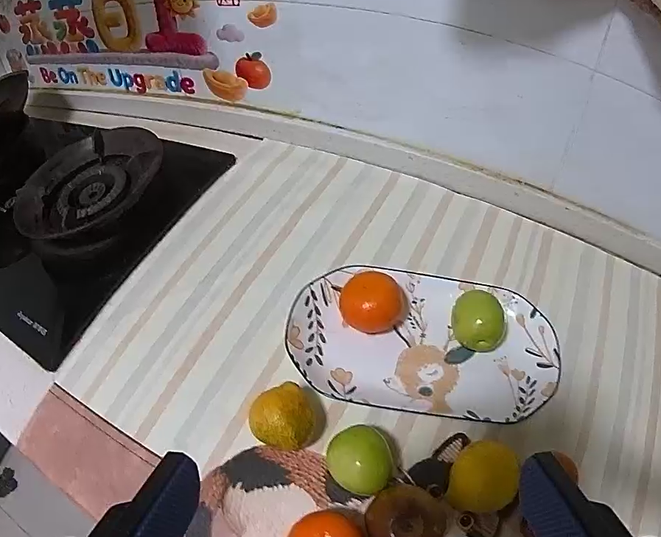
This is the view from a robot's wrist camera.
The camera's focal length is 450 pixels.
Q1. Next, the distance between the oval patterned plate located at x=502, y=398 and the gas stove located at x=89, y=221. Measure in centimeters.
A1. 55.3

Q2. Which one is closer up, the oval patterned plate located at x=502, y=398 or the brown apple located at x=406, y=521?
A2. brown apple

Q3. Tell me how far into the scene the gas stove located at x=89, y=221 sits, measured from the camera. Measure in centimeters.
A3. 55.5

